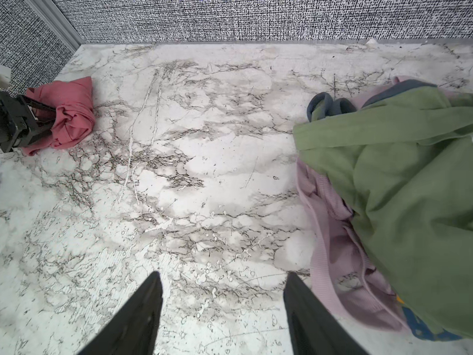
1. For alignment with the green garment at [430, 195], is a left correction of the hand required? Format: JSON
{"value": false}
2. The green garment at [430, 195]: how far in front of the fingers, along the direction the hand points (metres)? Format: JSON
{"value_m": 0.071}
